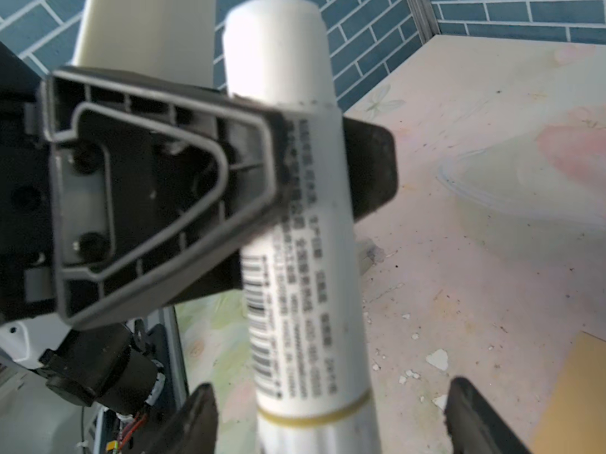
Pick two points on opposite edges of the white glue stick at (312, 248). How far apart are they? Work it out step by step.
True size ≈ 2.4 cm
Edges: (240, 255), (356, 244)
Size in the image = √((356 - 240)² + (255 - 244)²) = 117 px
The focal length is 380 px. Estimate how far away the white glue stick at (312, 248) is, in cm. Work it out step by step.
Distance from the camera = focal length · true size / size in the image = 380 · 2.4 / 117 = 7.8 cm
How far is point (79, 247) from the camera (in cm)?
9.6
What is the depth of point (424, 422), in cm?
31.8
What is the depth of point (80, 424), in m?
0.518
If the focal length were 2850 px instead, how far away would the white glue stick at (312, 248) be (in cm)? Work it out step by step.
Distance from the camera = focal length · true size / size in the image = 2850 · 2.4 / 117 = 58.5 cm
